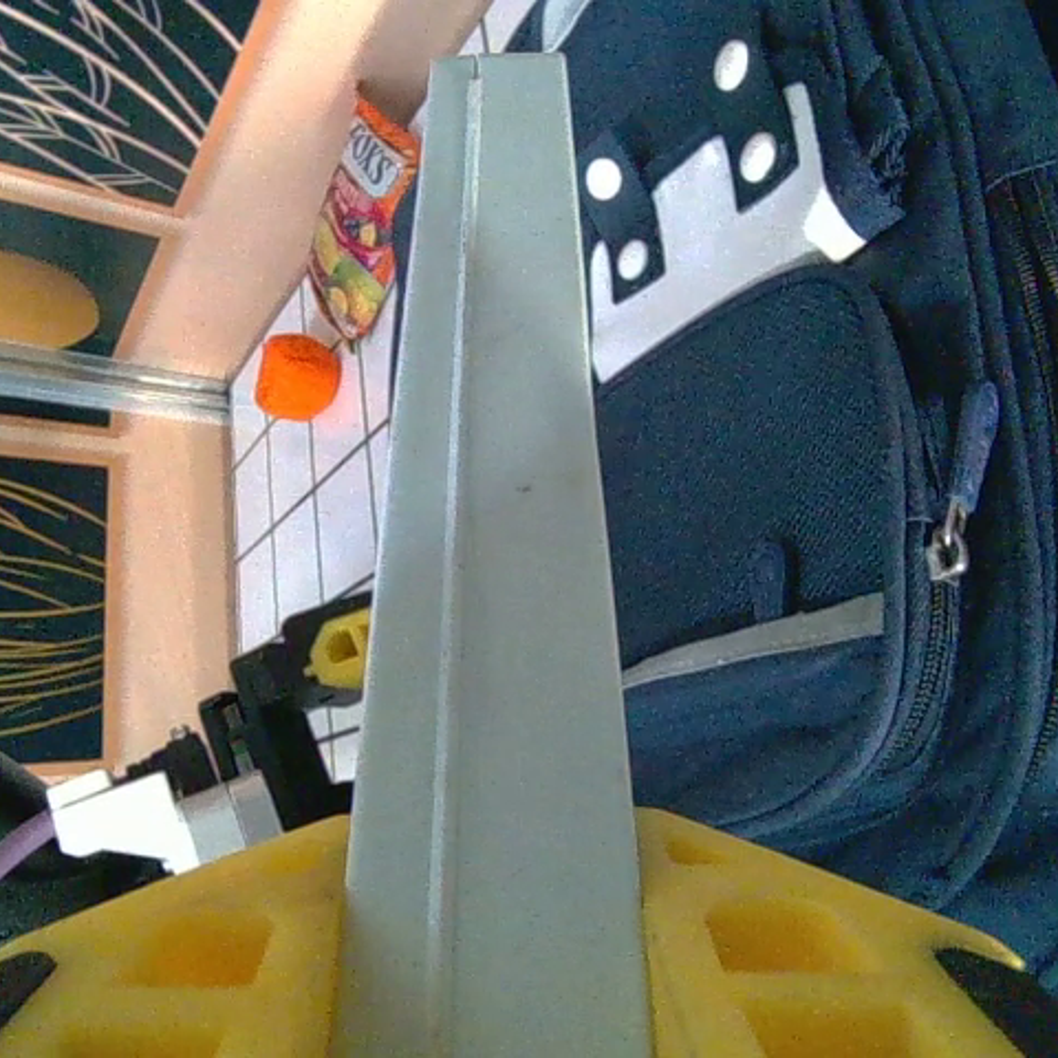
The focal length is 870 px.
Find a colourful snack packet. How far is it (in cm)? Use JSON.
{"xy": [349, 263], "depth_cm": 60.7}
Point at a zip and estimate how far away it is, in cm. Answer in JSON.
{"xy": [1054, 307], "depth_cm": 19.2}
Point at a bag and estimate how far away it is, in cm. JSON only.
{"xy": [889, 527], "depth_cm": 20.1}
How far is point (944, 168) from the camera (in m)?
0.209
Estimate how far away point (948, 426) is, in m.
0.200
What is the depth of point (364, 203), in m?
0.589
